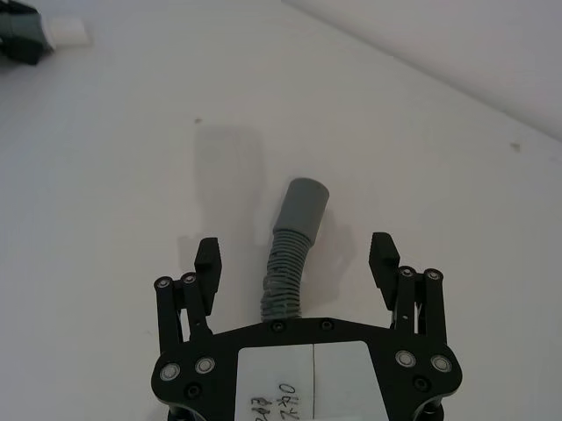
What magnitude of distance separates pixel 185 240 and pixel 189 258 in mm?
14

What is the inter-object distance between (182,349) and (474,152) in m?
0.324

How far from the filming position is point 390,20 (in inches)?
14.30

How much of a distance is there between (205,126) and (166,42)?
11.0 centimetres

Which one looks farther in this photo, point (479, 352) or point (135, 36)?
point (135, 36)

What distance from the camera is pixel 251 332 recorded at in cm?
11.5

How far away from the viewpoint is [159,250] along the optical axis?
0.826ft

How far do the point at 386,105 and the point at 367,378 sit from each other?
30.0 centimetres

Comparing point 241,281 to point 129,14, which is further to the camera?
point 129,14

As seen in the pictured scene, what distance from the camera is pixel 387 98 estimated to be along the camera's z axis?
0.349 meters

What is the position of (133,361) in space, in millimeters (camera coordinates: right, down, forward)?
(-94, 96, 216)

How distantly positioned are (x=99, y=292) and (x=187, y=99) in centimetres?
18.3

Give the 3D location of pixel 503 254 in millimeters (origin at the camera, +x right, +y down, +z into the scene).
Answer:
(184, 37, 285)

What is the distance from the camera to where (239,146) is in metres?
0.303

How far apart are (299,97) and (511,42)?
0.207m

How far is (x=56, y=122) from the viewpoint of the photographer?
0.940ft

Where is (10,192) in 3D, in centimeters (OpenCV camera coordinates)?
(-20.4, -1.3, 25.6)

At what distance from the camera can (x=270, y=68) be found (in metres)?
0.349

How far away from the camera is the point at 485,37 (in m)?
0.331

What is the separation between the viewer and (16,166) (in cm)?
26.5
